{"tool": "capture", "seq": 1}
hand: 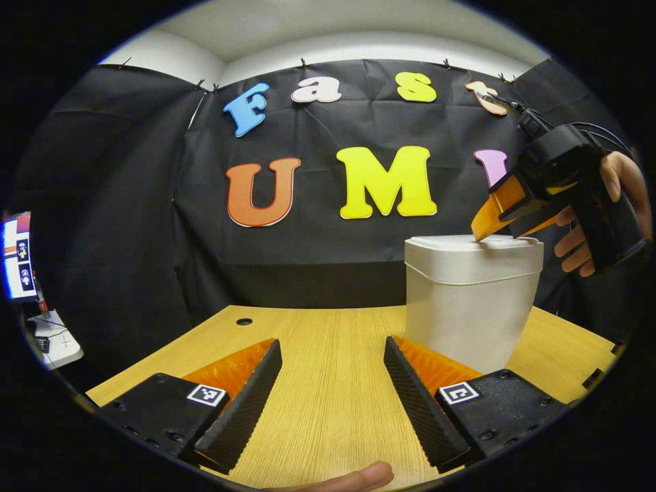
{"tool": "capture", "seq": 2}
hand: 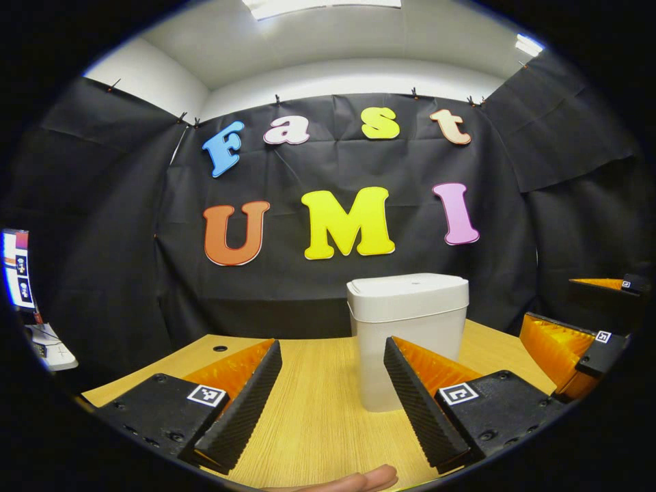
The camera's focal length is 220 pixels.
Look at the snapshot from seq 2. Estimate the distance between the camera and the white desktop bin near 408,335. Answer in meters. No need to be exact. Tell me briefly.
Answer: It's roughly 0.28 m from the lens.
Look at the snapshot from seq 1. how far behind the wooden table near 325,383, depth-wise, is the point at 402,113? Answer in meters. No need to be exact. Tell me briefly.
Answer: 0.42 m behind.
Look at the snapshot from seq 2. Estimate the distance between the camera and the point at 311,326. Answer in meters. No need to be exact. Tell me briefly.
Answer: The point at 311,326 sits about 0.77 m away.
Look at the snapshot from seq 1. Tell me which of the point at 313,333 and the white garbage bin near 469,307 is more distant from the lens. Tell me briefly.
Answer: Probably the point at 313,333.
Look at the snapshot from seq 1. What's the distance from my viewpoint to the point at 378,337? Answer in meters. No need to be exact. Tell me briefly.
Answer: Around 0.48 m.
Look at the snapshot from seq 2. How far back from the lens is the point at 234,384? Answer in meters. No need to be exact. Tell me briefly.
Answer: About 0.08 m from the camera.
